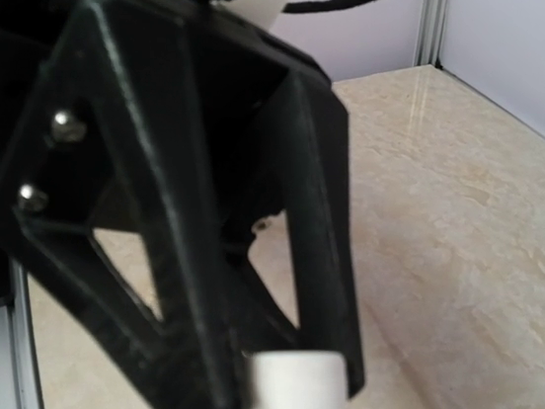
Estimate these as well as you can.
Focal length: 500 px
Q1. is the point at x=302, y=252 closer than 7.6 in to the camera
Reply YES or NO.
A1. YES.

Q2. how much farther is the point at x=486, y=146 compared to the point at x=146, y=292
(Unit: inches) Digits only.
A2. 7.8

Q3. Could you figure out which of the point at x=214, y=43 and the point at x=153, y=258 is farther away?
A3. point at x=214, y=43

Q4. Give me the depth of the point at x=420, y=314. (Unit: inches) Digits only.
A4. 17.6

